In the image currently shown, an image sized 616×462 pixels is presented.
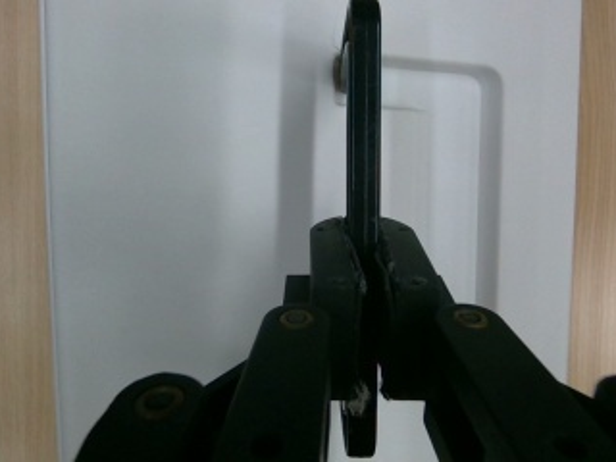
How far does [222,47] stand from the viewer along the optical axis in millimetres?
279

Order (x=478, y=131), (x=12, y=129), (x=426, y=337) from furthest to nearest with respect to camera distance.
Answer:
(x=478, y=131), (x=12, y=129), (x=426, y=337)

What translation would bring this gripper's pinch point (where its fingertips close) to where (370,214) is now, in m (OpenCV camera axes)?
(0.002, -0.010, -0.011)

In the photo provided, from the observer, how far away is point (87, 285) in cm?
27.7

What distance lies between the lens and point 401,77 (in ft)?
0.972

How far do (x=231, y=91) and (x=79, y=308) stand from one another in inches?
6.86

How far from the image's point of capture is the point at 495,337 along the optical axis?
69mm

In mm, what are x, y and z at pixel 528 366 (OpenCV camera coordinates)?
(33, 20, 62)

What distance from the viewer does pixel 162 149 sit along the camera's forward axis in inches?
10.95

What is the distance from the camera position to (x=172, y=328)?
0.932 feet

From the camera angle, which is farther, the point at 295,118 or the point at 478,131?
the point at 478,131

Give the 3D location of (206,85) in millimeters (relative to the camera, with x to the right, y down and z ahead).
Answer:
(-66, -96, 279)

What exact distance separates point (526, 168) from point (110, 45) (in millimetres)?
306

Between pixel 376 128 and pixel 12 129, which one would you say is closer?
pixel 376 128

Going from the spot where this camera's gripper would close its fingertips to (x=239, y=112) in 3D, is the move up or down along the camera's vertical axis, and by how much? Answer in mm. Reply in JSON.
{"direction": "up", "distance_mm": 86}

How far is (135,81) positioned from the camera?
0.274 metres

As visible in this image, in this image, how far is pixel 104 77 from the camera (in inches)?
10.72

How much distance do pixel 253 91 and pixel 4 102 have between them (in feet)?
0.508

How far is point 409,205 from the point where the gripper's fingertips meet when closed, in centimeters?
19.9

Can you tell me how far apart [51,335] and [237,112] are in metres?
0.190

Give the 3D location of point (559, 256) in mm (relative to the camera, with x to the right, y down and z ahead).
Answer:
(200, 21, 323)

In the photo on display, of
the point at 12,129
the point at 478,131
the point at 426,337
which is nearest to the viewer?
the point at 426,337

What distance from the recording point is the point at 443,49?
30.0 cm

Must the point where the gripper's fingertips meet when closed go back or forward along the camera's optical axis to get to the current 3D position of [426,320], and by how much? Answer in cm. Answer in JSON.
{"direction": "back", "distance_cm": 3.1}

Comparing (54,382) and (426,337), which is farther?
(54,382)

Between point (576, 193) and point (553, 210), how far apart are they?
0.085 feet

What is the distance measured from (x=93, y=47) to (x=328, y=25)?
0.502 ft
